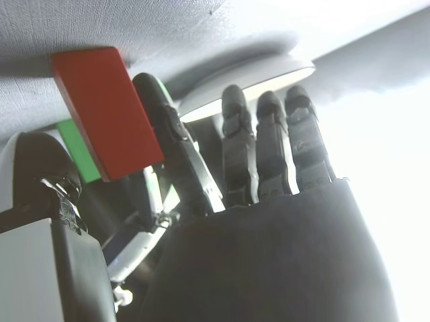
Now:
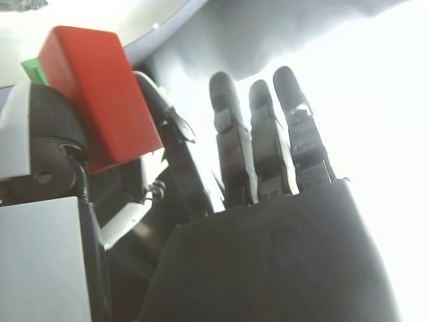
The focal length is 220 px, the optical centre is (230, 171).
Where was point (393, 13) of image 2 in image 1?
[415, 90]
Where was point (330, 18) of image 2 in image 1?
[371, 89]
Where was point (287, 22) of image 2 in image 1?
[339, 88]
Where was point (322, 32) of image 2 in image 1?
[364, 97]
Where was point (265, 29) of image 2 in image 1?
[322, 91]
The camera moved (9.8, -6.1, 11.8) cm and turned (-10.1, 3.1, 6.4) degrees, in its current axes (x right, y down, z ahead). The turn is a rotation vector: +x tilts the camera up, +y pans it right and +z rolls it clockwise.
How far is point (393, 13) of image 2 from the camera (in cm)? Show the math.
In image 1: (415, 90)
Lens distortion: too large to triangulate
Depth by eye ≈ 25.5 cm
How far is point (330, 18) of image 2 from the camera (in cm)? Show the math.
In image 1: (371, 89)
Lens distortion: small
Corrected for the turn = (371, 89) rotated by (10.1, -3.1, -6.4) degrees = (354, 29)
Disparity in x = 354 - 330 = 24 px
Pixels from centre = 354 - 230 = 124 px
Depth = (focal length × move right - pixels from centre × move ahead) / disparity = (220 × 9.8 - 124 × 11.8) / 24 = (2156 - 1463.2) / 24 = 692.8 / 24 = 28.9 cm
